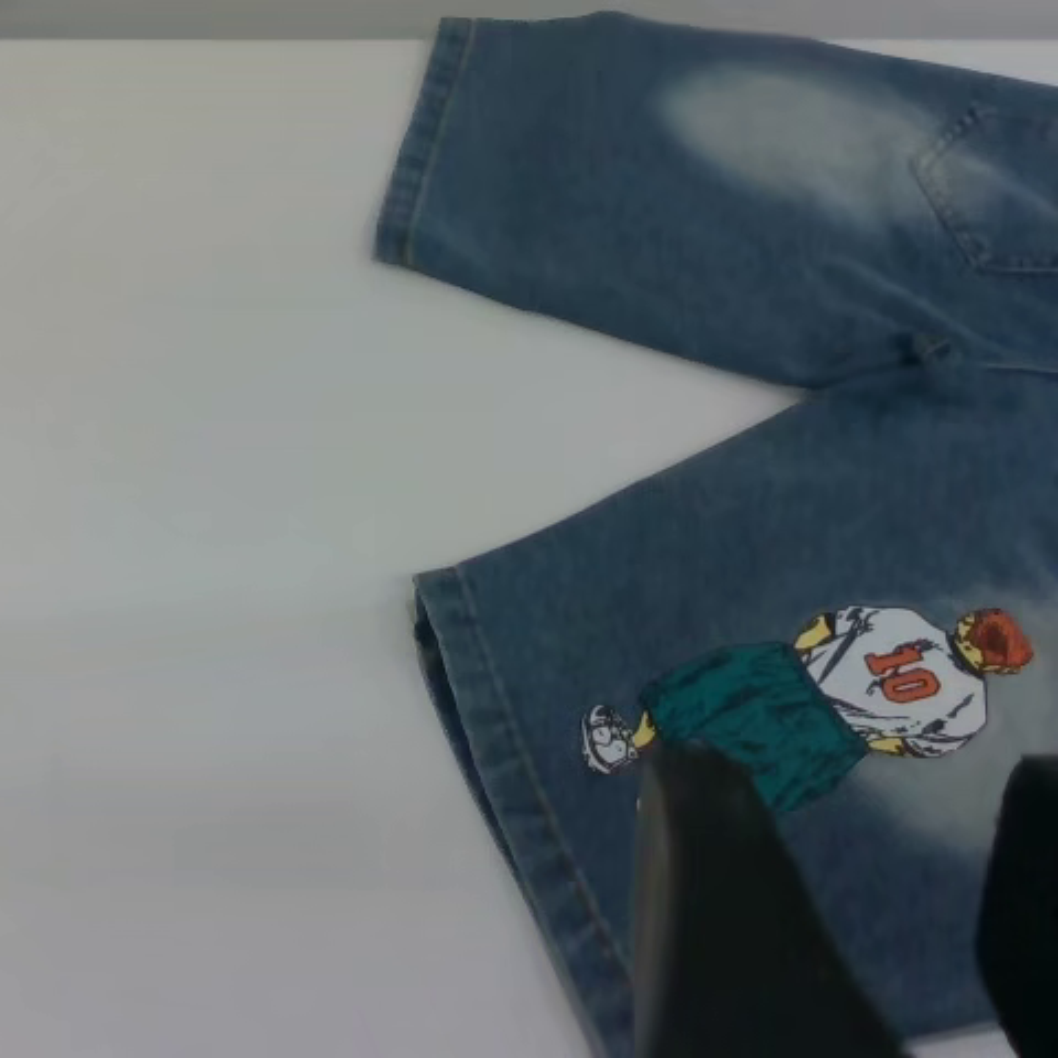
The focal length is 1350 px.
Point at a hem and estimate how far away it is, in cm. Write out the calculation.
Position in the image: (457, 662)
Endpoints: (493, 830), (552, 805)
Apparent size = √((552 - 493)² + (830 - 805)²) = 64 px
Real size ≈ 2.2 cm
Distance = focal length · real size / apparent size = 1350 · 2.2 / 64 = 46.4 cm
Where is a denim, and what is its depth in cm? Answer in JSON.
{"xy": [821, 600], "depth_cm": 49.9}
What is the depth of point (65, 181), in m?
0.63
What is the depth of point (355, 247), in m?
0.61
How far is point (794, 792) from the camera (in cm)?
45.7
